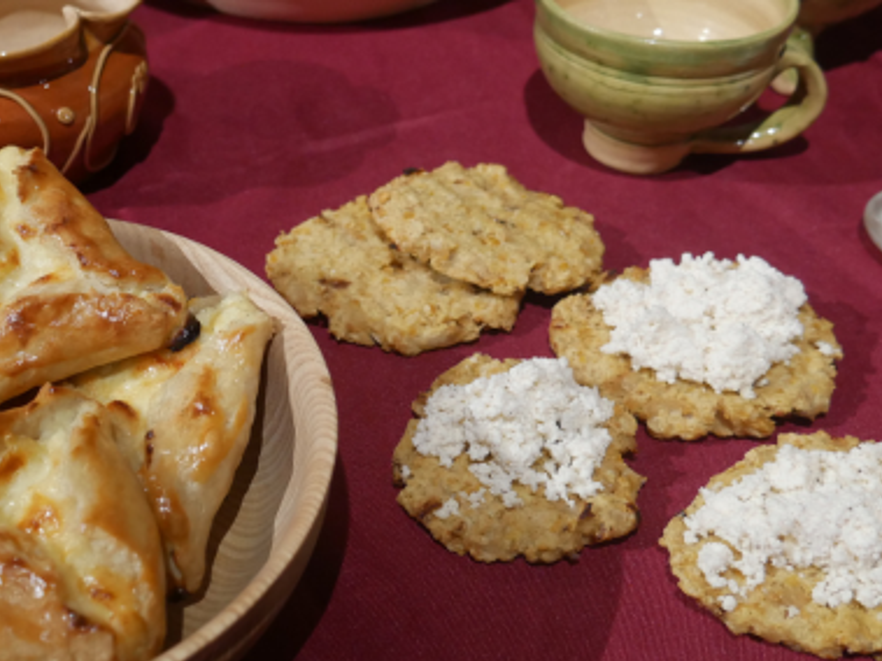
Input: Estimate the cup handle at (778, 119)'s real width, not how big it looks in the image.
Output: 0.026 m
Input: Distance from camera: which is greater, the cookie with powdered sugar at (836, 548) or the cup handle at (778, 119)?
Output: the cup handle
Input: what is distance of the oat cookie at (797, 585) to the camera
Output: 0.326 m
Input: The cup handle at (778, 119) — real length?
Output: 0.053 m
